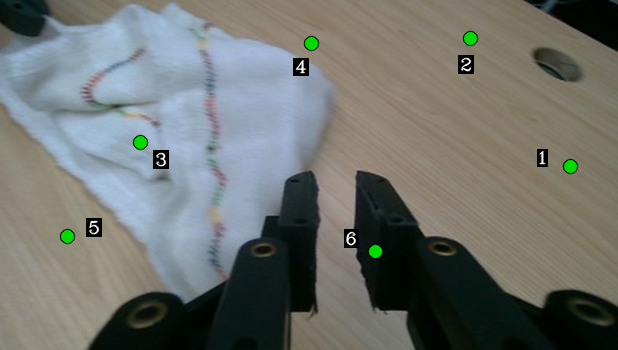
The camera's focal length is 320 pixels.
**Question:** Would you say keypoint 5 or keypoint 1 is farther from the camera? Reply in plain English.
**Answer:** Depth comparison of keypoint 5 and keypoint 1: the farther is keypoint 1.

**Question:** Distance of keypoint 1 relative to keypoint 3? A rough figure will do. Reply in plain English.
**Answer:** Between keypoint 3 and keypoint 1, the distance is 291 mm.

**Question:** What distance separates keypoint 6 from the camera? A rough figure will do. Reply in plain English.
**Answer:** Keypoint 6 is at a depth of 77 mm.

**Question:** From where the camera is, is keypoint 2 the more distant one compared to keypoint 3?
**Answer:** Yes.

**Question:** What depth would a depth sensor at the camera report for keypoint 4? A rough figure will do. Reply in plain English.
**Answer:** The photo places keypoint 4 at a depth of 260 mm.

